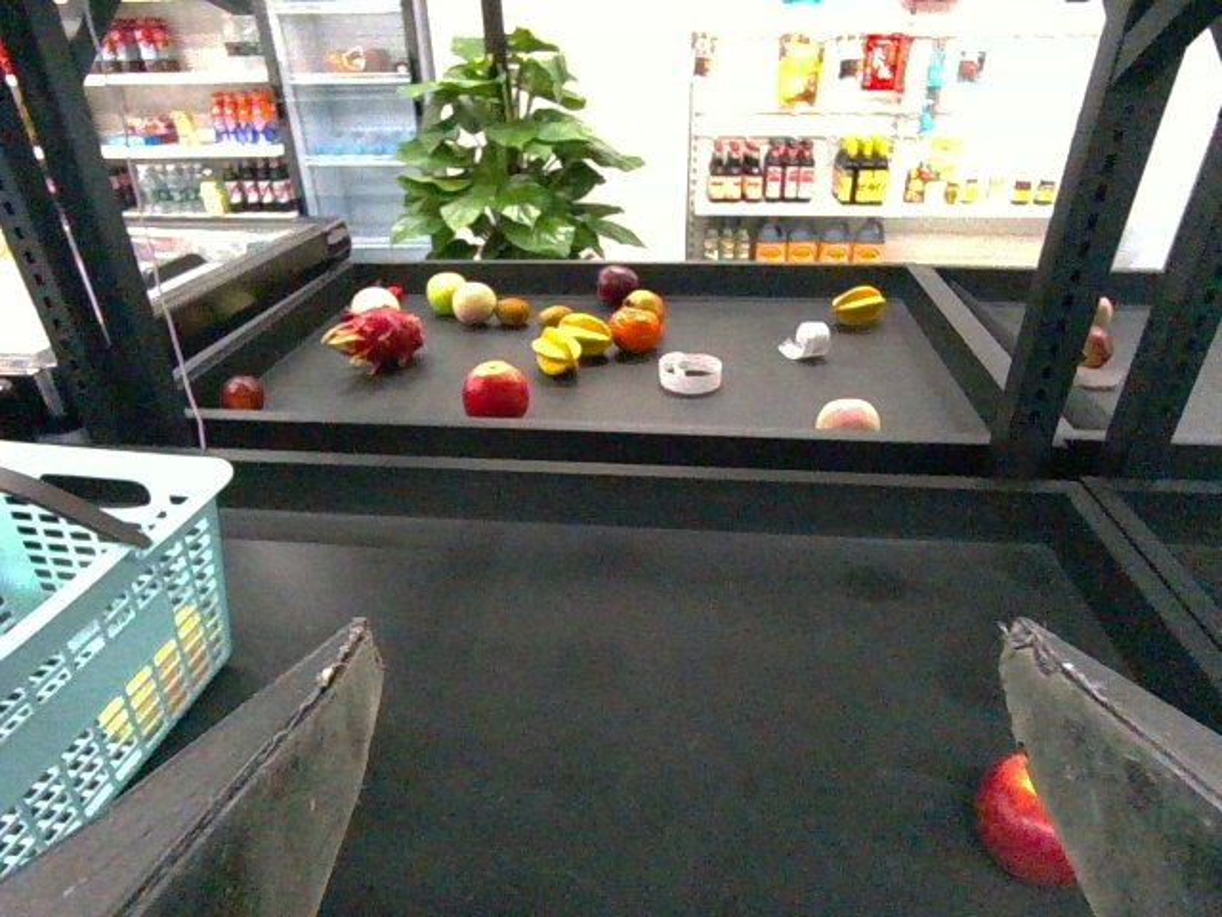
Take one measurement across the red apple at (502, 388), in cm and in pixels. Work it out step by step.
Physical size ≈ 9.1 cm
Edge pixels: (463, 388), (527, 388)
Size in pixels = 527 - 463 = 64 px
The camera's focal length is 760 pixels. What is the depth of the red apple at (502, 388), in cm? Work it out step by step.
Distance from the camera = focal length * physical size / size in pixels = 760 * 9.1 / 64 = 108.1 cm
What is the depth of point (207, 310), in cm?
119.8
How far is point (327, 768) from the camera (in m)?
0.084
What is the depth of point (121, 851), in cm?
6.2
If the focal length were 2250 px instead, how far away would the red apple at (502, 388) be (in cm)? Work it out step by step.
Distance from the camera = focal length * physical size / size in pixels = 2250 * 9.1 / 64 = 319.9 cm
